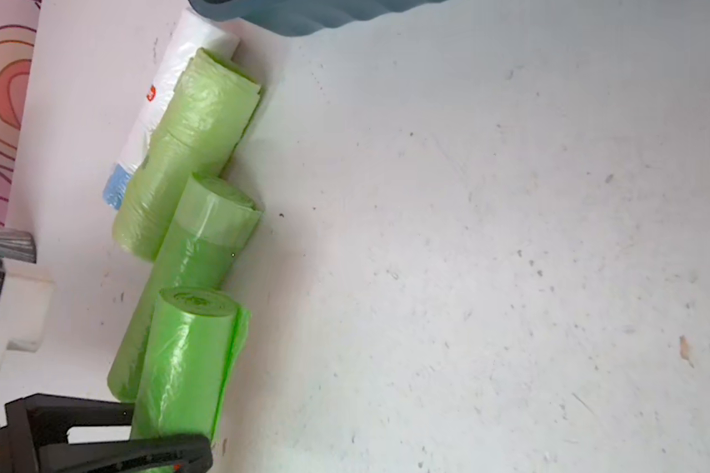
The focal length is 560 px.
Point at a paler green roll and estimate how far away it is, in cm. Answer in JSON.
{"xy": [197, 133], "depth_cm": 36.3}
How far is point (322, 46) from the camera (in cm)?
34.9
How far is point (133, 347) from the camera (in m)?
0.36
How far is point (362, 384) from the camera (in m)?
0.28
